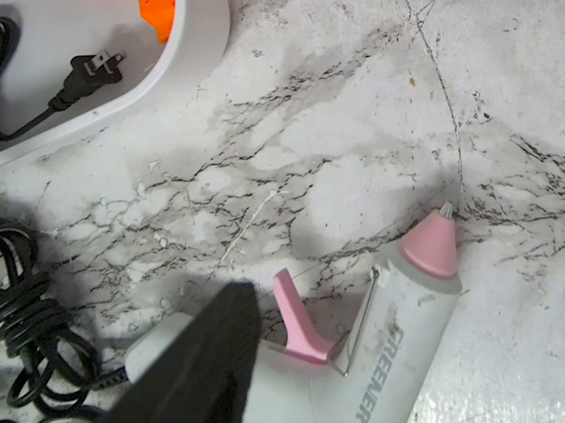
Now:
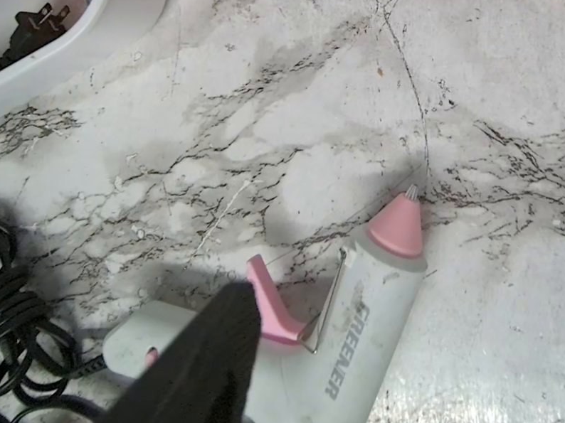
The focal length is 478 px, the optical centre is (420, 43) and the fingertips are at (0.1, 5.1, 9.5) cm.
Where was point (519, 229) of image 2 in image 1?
[557, 250]
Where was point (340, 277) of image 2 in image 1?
[372, 297]
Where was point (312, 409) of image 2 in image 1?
out of view
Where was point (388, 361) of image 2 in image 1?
[420, 384]
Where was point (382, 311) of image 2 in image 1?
[416, 334]
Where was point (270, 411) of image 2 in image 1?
out of view
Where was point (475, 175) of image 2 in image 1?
[511, 192]
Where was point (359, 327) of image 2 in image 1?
[392, 350]
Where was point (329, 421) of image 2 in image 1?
out of view
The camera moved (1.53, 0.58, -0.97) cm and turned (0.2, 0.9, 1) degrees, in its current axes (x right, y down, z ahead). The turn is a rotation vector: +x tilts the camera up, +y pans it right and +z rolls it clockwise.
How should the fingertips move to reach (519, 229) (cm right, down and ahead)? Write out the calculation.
In image 1: (557, 250)
Lens distortion: small
Without the rotation = (557, 250) rotated by (-0.2, -0.9, -1) degrees = (553, 249)
Disparity in x = 553 - 519 = 34 px
Pixels from centre = 553 - 420 = 133 px
Depth = (focal length * move right - pixels from centre * move ahead) / disparity = (478 * 1.53 - 133 * (-0.97)) / 34 = (731.34 - (-129.01)) / 34 = 860.35 / 34 = 25.3 cm
Right of the camera ≈ 5.3 cm
Down from the camera ≈ 9.2 cm
Offset = (right, down, depth) - fingertips = (5.3, 9.2, 25.3) - (0.1, 5.1, 9.5) = (5.2, 4.1, 15.8) cm
Between the fingers? no
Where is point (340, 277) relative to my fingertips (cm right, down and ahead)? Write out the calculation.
In image 1: (372, 297)
Lens distortion: small
Without the rotation = (372, 297) rotated by (-0.2, -0.9, -1) degrees = (369, 300)
Disparity in x = 369 - 340 = 29 px
Pixels from centre = 369 - 420 = -51 px
Depth = (focal length * move right - pixels from centre * move ahead) / disparity = (478 * 1.53 - (-51) * (-0.97)) / 29 = (731.34 - 49.47) / 29 = 681.87 / 29 = 23.5 cm
Right of the camera ≈ -3.9 cm
Down from the camera ≈ 10.7 cm
Offset = (right, down, depth) - fingertips = (-3.9, 10.7, 23.5) - (0.1, 5.1, 9.5) = (-4.0, 5.6, 14.0) cm
Between the fingers? no
